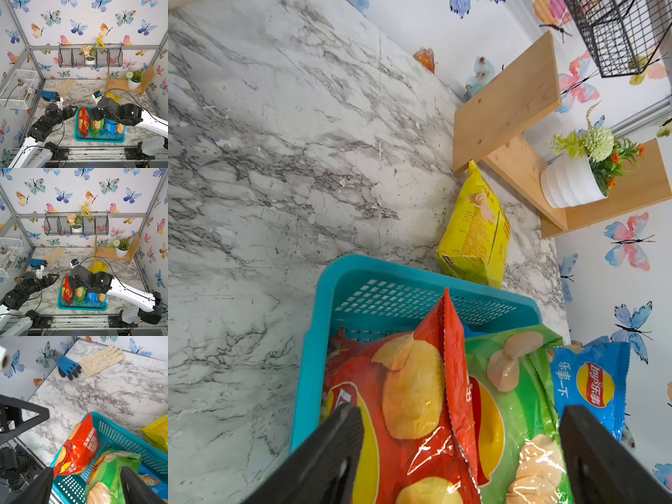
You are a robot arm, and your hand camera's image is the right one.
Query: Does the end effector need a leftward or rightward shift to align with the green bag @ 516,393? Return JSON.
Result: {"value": "right"}
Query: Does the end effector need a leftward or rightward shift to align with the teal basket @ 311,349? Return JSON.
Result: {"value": "left"}
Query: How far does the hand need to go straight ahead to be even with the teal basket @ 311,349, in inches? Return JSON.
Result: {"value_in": 2.7}
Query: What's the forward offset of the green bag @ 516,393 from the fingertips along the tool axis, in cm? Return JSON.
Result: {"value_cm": 9.1}
